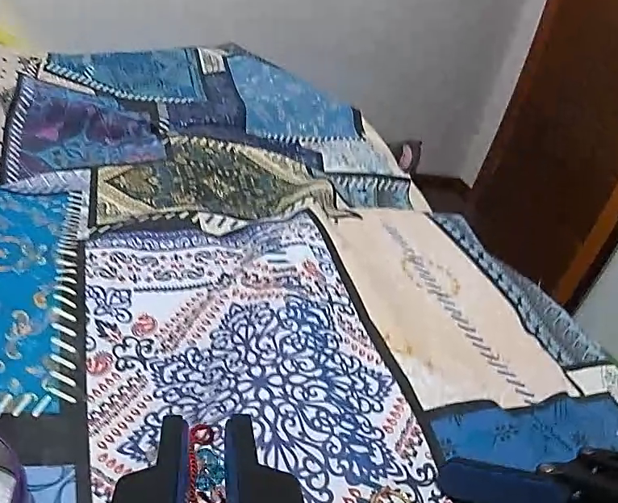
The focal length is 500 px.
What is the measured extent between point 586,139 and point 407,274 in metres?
1.72

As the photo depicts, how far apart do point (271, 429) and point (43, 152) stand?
1.589 feet

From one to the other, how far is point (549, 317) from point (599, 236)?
966 millimetres

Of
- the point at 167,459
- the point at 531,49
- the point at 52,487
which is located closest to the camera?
the point at 167,459

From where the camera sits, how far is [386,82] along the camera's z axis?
1.86 meters

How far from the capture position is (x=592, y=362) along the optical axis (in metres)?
0.36

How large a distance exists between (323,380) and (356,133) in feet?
2.02

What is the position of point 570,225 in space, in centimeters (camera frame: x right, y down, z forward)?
(103.6, -12.4, 175.7)

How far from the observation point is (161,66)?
77.3 centimetres

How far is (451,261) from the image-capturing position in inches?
16.85

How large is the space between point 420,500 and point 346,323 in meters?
0.11

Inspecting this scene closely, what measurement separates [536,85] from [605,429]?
2030 millimetres

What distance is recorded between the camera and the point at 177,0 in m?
1.32

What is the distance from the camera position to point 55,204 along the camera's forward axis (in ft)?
1.27

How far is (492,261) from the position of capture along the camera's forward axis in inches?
17.53

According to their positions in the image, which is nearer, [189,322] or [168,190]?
[189,322]

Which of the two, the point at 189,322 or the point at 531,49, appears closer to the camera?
the point at 189,322

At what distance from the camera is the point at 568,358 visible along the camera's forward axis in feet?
1.17

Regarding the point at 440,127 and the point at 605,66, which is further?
the point at 440,127

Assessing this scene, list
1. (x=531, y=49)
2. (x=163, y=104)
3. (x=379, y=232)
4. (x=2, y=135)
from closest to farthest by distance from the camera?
(x=379, y=232)
(x=2, y=135)
(x=163, y=104)
(x=531, y=49)

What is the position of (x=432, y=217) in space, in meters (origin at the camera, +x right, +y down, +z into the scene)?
(0.128, -0.036, 0.502)

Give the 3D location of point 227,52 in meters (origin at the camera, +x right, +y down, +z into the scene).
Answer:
(-0.130, -0.356, 0.827)

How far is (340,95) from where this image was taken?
5.925 ft
